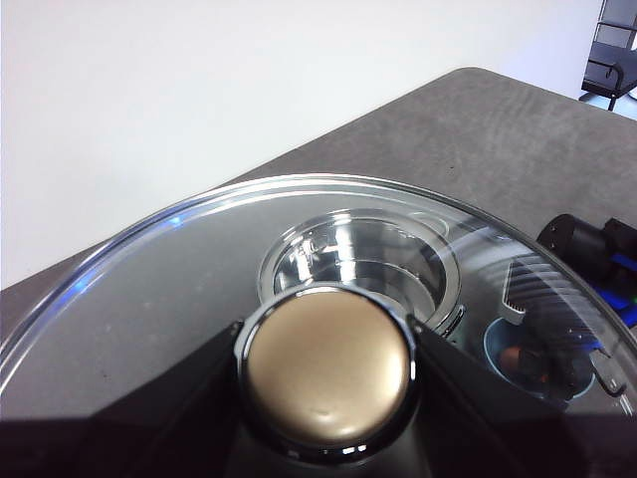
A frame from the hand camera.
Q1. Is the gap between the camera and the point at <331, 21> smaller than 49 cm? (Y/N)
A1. N.

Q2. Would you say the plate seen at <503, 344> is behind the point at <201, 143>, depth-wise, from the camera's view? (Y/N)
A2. N.

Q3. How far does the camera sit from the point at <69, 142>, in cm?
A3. 70.5 cm.

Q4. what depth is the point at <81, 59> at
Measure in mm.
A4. 658 mm.

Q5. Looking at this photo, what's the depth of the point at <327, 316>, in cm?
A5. 10.9 cm.

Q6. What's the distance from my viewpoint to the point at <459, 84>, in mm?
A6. 1104 mm.

